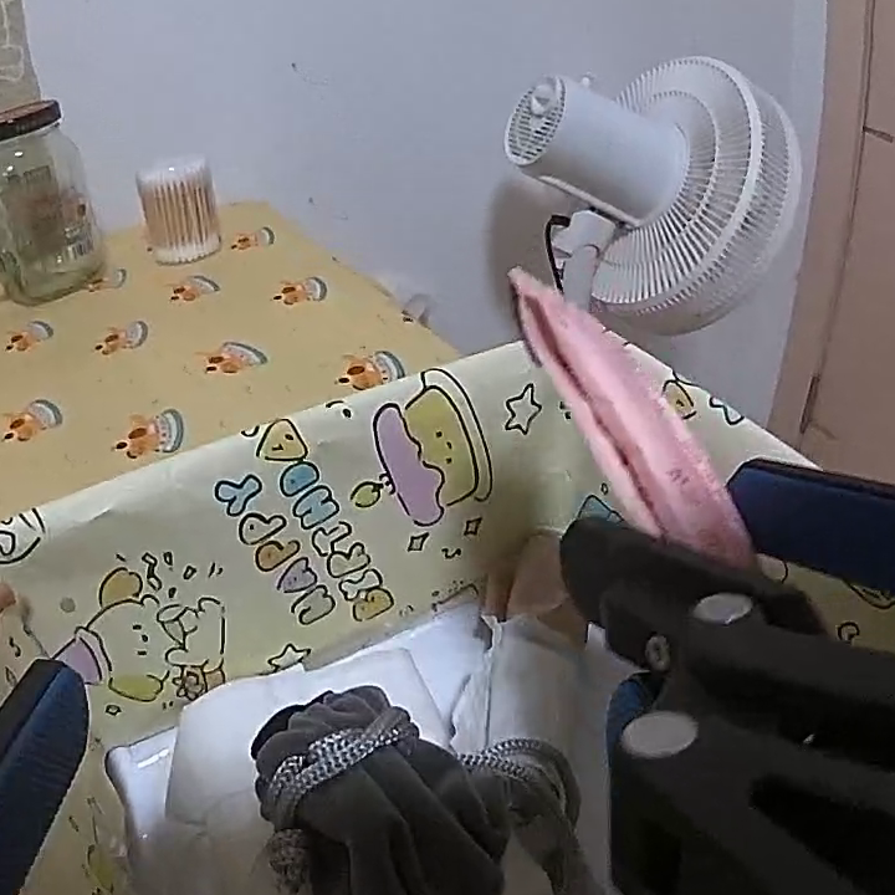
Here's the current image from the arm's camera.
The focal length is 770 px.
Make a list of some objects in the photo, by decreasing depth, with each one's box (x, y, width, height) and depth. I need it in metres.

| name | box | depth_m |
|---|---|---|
| white fan | [506, 56, 295, 278] | 0.613 |
| cotton swab container | [137, 157, 84, 108] | 0.533 |

